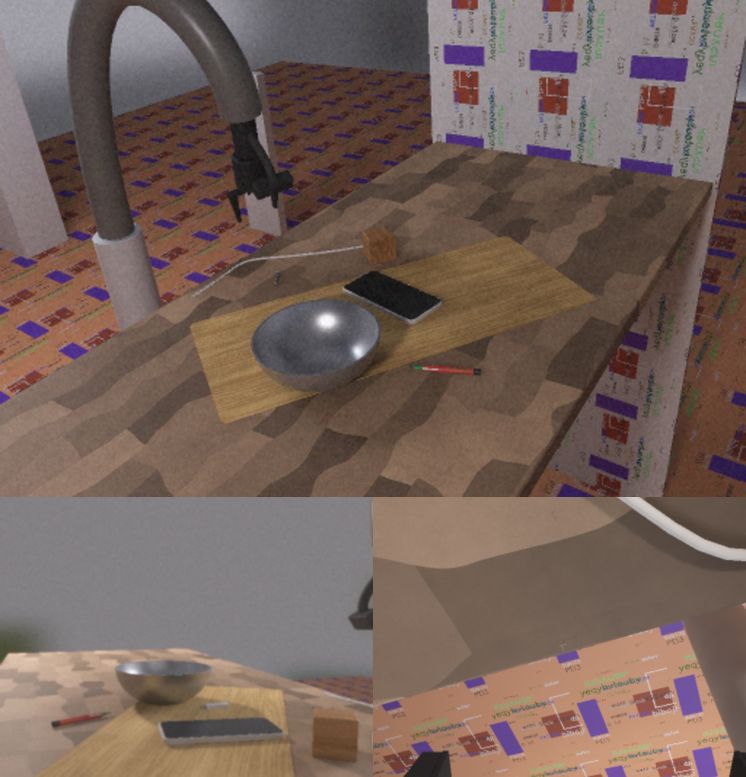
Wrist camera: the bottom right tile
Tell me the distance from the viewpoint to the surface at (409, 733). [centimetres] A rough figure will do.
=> Measured from the camera, the surface at (409, 733) is 144 cm away.
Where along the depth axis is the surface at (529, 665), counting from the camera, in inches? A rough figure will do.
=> The estimated depth of the surface at (529, 665) from the camera is 50 in.
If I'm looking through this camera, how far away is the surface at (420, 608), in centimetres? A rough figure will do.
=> The distance between the lens and the surface at (420, 608) is 15 cm.
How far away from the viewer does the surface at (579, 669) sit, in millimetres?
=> The range from the camera to the surface at (579, 669) is 1264 mm.
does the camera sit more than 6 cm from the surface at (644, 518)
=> Yes.
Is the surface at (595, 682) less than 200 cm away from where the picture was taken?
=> Yes.
